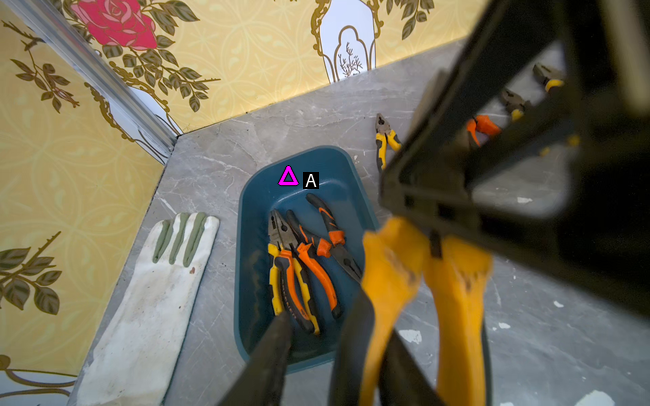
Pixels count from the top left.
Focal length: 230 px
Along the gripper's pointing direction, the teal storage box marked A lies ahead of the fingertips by 0.264 metres.
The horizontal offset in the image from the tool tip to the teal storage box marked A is 0.060 metres left.
